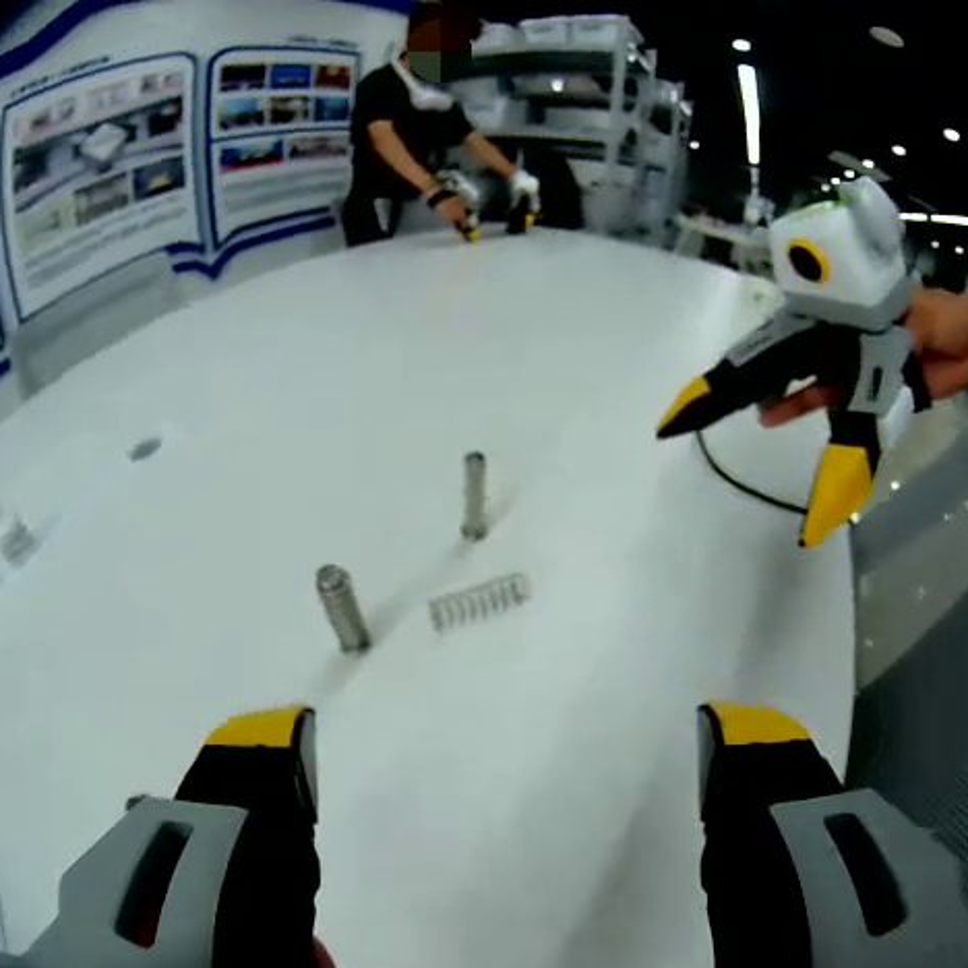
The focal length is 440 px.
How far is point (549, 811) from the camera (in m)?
0.15
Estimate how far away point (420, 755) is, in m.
0.17
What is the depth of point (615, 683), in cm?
20.3
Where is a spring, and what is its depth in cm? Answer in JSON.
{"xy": [472, 605], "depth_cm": 23.5}
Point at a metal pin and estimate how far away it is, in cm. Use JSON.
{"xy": [334, 580], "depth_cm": 17.4}
